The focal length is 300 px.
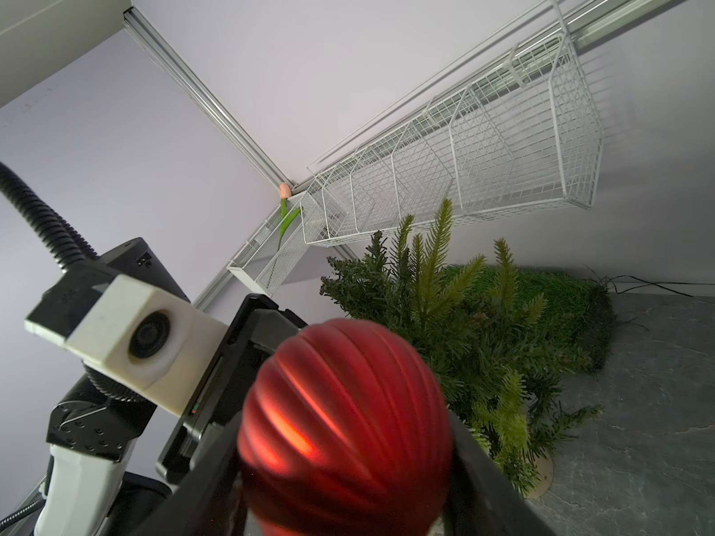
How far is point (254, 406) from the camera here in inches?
2.88

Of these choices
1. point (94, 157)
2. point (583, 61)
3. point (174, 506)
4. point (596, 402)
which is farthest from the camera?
point (94, 157)

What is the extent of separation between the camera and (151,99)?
2.443 feet

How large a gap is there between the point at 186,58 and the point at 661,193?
3.182ft

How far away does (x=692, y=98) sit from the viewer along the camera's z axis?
30.6 centimetres

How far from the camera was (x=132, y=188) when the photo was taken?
2.343 ft

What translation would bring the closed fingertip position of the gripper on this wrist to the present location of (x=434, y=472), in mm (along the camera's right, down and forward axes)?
(23, -4, -24)

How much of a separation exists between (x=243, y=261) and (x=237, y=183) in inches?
8.65

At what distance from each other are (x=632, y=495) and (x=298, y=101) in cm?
75.0

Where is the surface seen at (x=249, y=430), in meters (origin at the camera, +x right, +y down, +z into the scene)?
(-0.026, 0.036, 0.071)

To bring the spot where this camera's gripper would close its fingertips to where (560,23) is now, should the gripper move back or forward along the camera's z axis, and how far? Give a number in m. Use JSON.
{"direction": "forward", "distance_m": 0.196}

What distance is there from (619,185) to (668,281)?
18.4 centimetres

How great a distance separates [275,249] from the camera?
0.855 meters

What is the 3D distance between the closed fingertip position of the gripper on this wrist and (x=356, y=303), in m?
0.185

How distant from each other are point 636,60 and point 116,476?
0.589m

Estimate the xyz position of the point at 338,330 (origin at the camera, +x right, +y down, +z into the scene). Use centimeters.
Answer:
(-0.5, 1.6, 8.1)

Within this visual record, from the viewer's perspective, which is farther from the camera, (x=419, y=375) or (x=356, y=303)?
(x=356, y=303)

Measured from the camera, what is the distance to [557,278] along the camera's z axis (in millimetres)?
536

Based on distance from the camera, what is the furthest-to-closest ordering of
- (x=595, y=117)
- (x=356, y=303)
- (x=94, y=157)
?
1. (x=94, y=157)
2. (x=595, y=117)
3. (x=356, y=303)

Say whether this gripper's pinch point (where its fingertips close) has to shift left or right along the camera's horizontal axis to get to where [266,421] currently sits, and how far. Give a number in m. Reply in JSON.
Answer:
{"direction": "left", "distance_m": 0.017}

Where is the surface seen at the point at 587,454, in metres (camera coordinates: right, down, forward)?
(0.292, 0.222, 0.408)

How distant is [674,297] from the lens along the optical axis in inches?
17.92

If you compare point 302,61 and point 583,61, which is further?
point 302,61

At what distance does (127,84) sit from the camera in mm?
716

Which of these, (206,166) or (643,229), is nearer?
(643,229)

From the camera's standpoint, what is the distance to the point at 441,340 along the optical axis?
0.276 meters

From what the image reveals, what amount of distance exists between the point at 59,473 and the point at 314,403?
318 mm
